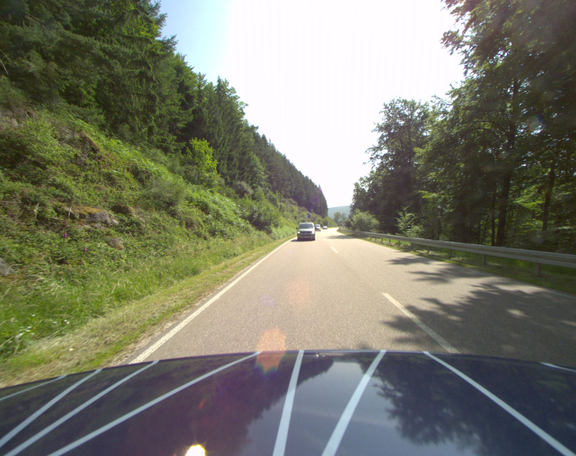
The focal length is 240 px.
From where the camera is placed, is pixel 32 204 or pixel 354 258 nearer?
pixel 32 204

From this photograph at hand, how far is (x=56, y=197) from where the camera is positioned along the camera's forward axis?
939 centimetres

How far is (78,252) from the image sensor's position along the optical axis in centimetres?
791

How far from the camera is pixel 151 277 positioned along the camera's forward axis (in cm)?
765

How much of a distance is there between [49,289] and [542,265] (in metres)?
12.0

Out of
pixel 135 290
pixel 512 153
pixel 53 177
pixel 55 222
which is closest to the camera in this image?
pixel 135 290

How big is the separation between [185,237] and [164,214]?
6.15ft

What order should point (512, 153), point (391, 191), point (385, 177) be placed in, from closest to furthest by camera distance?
1. point (512, 153)
2. point (391, 191)
3. point (385, 177)

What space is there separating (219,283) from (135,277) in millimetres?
2665

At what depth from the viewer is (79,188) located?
10.9 m

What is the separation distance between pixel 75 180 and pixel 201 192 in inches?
487

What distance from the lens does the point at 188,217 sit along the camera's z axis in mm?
17382

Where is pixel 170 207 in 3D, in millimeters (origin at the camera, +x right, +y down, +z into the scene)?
(-7894, -1407, 16973)

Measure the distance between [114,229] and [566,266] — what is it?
14924 millimetres

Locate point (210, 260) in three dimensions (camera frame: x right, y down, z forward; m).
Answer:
(-3.57, 1.52, 11.56)

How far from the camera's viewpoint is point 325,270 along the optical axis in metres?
8.87

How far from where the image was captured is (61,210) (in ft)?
29.7

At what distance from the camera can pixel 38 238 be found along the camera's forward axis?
24.6ft

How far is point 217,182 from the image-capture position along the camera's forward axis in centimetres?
2812

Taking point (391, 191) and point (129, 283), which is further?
point (391, 191)

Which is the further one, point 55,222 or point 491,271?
point 55,222

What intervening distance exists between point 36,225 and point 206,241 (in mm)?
9589

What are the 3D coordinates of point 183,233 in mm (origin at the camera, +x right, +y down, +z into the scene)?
(-6417, 358, 15472)
